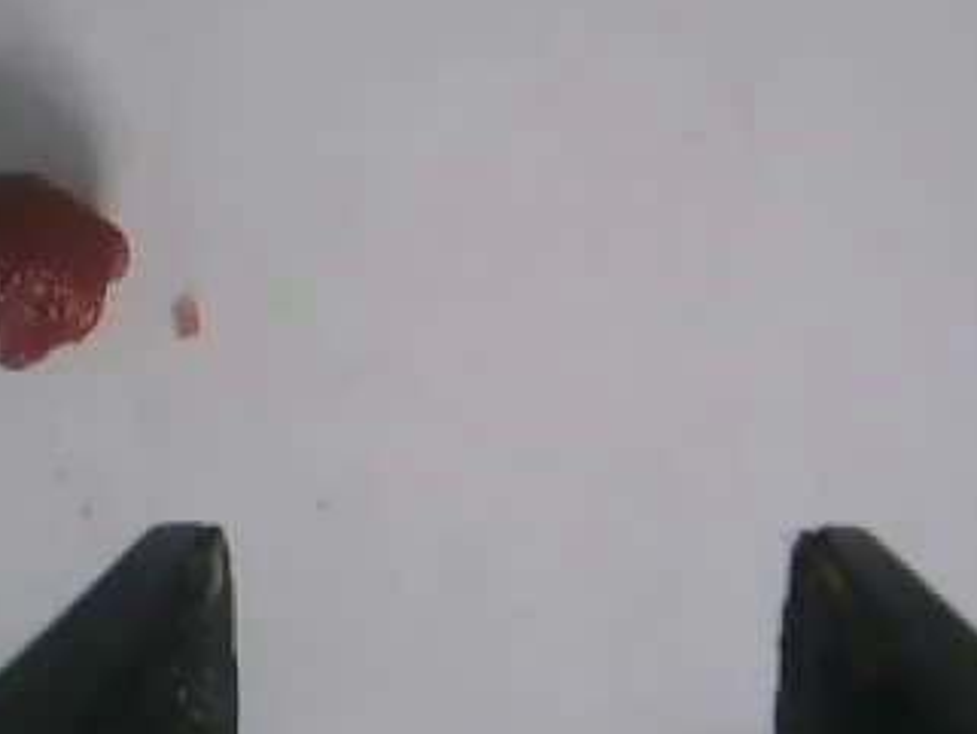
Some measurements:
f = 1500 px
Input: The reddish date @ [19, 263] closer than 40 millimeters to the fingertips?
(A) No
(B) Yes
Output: A
